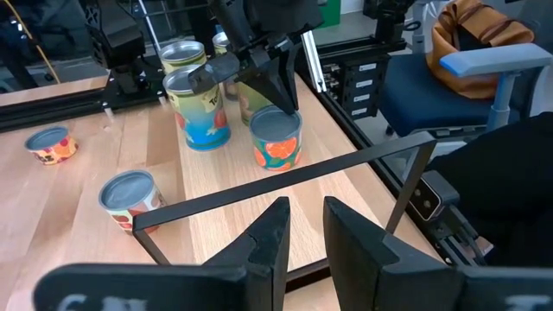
What lateral offset separates the orange-fruit label seen at (277, 142) from the gripper's fingertips? -> Left 1.2 cm.
Distance the end effector must still advance to draw level with the orange-fruit label seen at (277, 142)? -> Approx. 21.1 cm.
